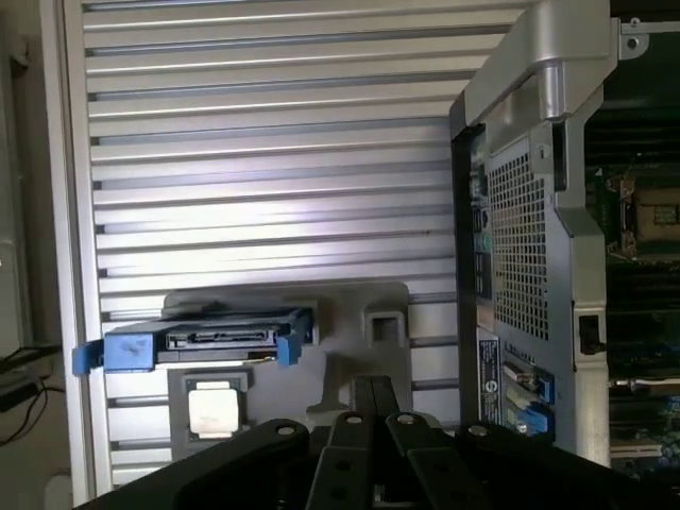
The point at (208, 477) is how far from the point at (528, 122)? Measure in mm. -> 242 millimetres
Please tell me the depth of the point at (233, 109) as seen from the camera. Measure in mm. -> 373 millimetres
Which is the more faraway one, the point at (149, 57) or the point at (208, 477)? -> the point at (149, 57)
